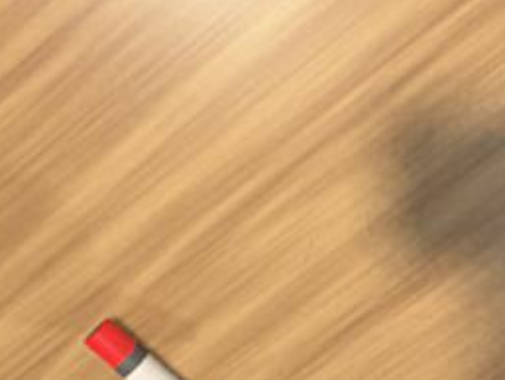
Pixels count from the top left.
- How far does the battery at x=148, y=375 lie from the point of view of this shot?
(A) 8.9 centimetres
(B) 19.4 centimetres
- (B)
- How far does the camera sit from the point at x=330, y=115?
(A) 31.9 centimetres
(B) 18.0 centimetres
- (B)
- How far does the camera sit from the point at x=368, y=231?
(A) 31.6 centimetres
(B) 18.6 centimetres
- (B)
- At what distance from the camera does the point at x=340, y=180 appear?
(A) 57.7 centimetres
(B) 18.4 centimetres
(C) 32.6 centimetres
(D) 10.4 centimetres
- (B)
